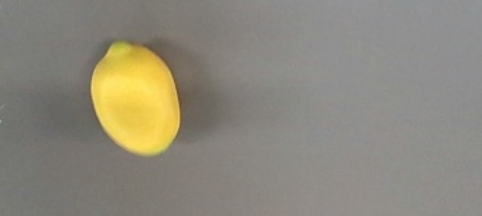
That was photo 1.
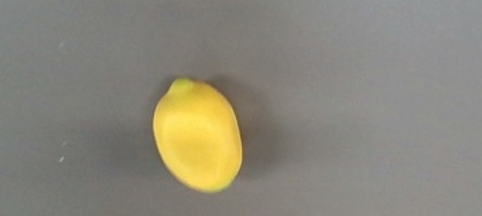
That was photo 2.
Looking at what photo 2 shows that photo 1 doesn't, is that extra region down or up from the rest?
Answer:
Up.
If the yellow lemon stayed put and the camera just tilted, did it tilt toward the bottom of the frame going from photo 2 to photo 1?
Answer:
Yes.
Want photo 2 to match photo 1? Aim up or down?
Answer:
Down.
